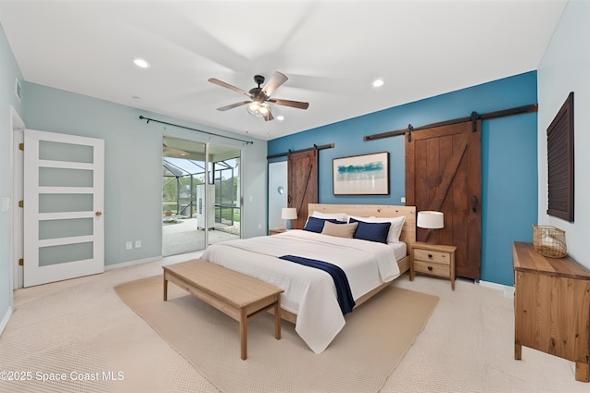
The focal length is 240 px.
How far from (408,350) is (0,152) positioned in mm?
4063

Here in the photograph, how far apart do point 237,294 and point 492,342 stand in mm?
2249

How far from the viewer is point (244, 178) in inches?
242

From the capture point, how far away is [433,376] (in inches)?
67.3

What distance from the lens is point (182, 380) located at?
1.67m

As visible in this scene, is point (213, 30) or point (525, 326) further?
point (213, 30)

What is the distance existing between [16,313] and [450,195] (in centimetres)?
554

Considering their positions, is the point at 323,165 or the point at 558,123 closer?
the point at 558,123

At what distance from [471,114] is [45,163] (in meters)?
6.11

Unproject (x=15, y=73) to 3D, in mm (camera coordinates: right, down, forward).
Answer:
(-3290, -1447, 2817)

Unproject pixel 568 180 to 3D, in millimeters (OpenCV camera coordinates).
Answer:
(2159, -124, 1907)

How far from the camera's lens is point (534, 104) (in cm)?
299

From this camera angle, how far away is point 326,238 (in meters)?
3.85

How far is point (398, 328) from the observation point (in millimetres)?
2325

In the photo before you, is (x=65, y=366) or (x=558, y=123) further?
(x=558, y=123)

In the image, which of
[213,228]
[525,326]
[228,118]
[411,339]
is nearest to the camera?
[525,326]

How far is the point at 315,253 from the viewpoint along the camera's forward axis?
9.56ft

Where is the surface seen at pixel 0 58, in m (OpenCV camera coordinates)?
(-2.78, -1.30, 2.26)

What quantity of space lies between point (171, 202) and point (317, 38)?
4269mm

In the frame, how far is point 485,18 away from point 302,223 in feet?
14.7

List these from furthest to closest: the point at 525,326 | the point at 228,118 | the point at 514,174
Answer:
the point at 228,118
the point at 514,174
the point at 525,326

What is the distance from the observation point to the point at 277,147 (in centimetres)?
641

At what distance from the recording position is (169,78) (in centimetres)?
322
